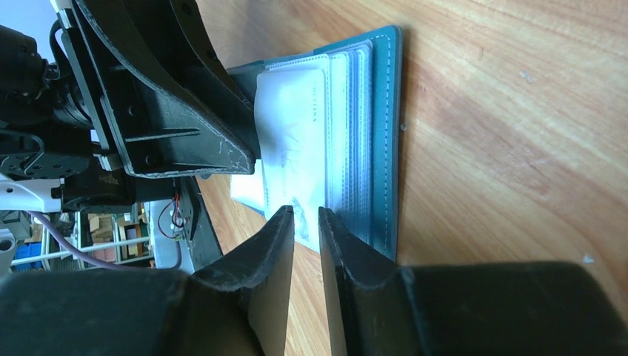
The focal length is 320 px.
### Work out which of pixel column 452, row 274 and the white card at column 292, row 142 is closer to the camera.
Pixel column 452, row 274.

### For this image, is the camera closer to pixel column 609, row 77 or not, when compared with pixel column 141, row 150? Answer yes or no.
Yes.

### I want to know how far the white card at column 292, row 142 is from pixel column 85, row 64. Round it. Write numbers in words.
Thirteen centimetres.

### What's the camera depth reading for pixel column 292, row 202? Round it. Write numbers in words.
Seventeen centimetres.

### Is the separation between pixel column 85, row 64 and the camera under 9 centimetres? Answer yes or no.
No.

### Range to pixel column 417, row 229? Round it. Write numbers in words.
Twelve centimetres.

